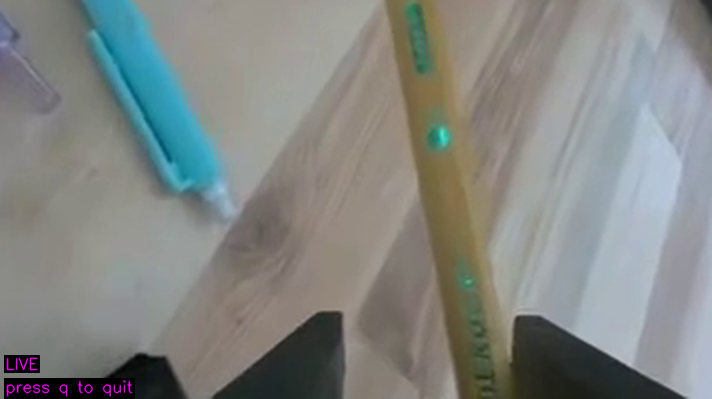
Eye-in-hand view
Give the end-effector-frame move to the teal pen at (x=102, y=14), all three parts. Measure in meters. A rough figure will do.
left 0.06, then up 0.04, then forward 0.06
